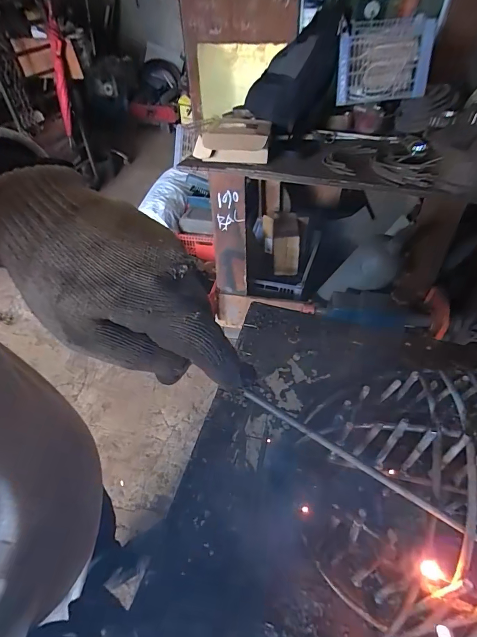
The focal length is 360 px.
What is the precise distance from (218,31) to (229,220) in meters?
1.16

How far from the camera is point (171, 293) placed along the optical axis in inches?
7.14

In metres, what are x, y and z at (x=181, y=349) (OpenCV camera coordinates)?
(-0.031, 0.017, 0.194)

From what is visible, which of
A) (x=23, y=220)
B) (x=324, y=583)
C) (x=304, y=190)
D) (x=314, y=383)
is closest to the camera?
(x=23, y=220)

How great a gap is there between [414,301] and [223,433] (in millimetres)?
1080

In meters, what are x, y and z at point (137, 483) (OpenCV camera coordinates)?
(-0.340, 0.556, 1.183)

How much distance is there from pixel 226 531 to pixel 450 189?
0.99 metres

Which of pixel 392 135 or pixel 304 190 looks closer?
pixel 392 135

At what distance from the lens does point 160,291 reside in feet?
0.59

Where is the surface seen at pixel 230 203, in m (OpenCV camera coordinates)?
(-0.029, -0.378, 1.197)

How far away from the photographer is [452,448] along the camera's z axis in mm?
250

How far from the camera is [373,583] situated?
0.28 m

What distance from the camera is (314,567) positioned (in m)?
0.28

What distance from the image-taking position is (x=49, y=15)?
195.9 cm

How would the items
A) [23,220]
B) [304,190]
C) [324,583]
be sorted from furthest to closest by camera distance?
1. [304,190]
2. [324,583]
3. [23,220]

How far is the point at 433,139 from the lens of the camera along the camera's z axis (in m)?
1.07

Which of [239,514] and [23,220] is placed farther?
[239,514]

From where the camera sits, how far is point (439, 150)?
0.94 metres

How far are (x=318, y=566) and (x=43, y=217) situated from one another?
31.5cm

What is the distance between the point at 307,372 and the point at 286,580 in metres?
0.20

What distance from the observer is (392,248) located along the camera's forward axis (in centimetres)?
113.9

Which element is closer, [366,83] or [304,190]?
[366,83]

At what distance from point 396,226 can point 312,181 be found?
464 mm
